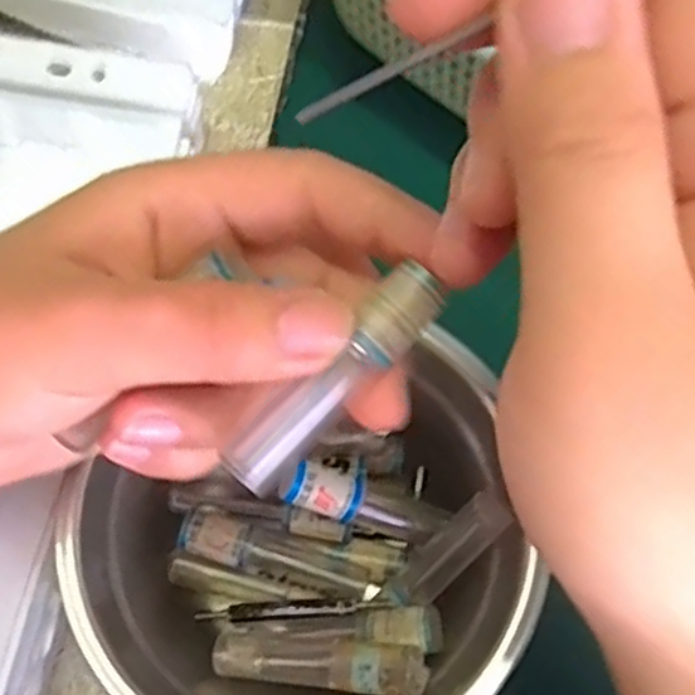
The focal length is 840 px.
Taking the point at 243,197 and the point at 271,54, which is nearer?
the point at 243,197

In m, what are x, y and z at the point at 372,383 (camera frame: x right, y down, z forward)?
(0.005, 0.007, 0.175)

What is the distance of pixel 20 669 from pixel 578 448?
0.592 ft

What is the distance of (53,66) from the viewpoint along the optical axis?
288 millimetres

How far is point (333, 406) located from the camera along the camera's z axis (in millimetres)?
174

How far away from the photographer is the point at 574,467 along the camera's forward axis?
11.8 cm

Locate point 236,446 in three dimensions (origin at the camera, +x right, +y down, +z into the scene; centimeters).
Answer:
(-2.4, 2.1, 17.8)

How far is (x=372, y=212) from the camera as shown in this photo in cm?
17.8

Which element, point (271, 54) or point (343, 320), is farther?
point (271, 54)

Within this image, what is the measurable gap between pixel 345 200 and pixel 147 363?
0.054 m

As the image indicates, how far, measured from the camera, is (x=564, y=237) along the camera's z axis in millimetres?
114

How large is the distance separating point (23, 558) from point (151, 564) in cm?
3.9

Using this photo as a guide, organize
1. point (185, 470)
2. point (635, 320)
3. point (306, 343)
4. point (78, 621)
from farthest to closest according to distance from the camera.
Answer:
point (78, 621) → point (185, 470) → point (306, 343) → point (635, 320)

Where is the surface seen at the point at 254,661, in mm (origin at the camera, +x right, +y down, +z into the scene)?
(-27, 90, 239)

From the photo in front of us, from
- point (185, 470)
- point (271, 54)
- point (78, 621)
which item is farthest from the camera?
point (271, 54)

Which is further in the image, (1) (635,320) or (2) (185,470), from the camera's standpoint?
(2) (185,470)

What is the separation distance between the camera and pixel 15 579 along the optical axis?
0.231 m

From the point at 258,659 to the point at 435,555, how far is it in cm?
5.9

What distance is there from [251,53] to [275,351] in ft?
0.680

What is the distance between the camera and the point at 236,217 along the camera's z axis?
182 millimetres

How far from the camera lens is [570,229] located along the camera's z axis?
114 mm

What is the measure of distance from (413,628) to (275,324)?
0.111 m

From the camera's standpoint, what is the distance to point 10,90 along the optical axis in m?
0.290
